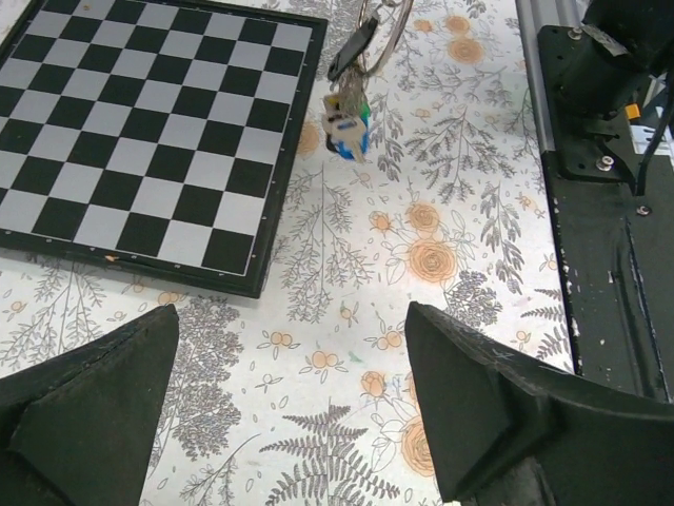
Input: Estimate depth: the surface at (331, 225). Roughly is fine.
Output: 0.40 metres.
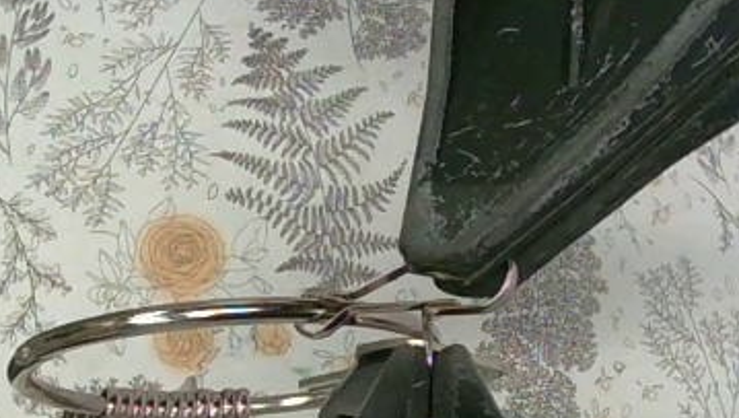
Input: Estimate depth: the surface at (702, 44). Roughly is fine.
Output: 0.13 metres.
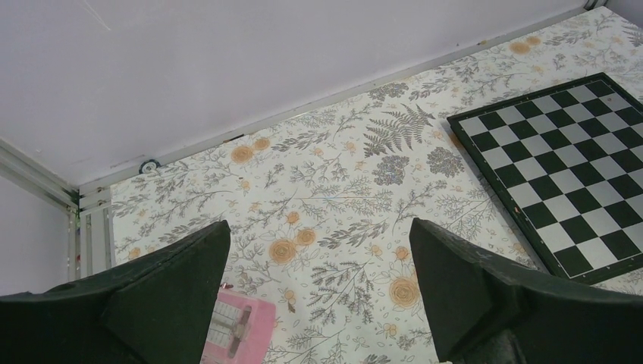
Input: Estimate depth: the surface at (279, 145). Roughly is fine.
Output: 0.59 metres.
